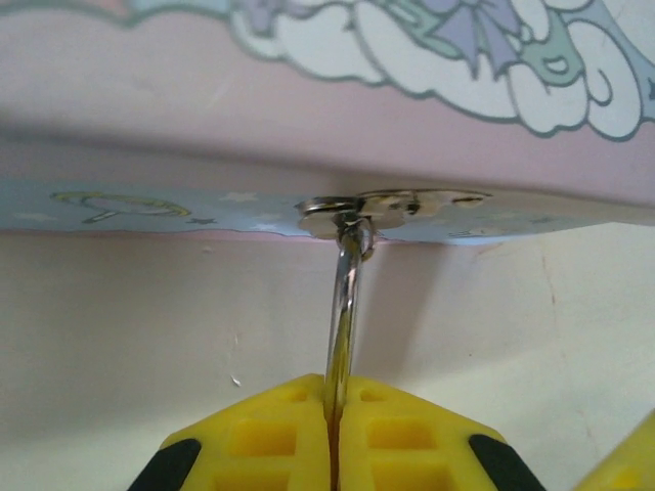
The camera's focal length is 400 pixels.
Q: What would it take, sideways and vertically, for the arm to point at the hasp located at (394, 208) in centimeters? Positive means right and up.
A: [1.0, 4.7]
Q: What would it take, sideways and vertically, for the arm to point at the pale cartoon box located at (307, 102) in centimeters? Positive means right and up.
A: [-0.4, 6.7]
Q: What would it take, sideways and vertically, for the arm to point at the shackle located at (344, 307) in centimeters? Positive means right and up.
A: [0.2, 2.6]
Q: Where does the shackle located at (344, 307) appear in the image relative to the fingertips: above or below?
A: above
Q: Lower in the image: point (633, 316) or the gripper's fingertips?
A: the gripper's fingertips
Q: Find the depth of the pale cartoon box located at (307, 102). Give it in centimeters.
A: 4.2
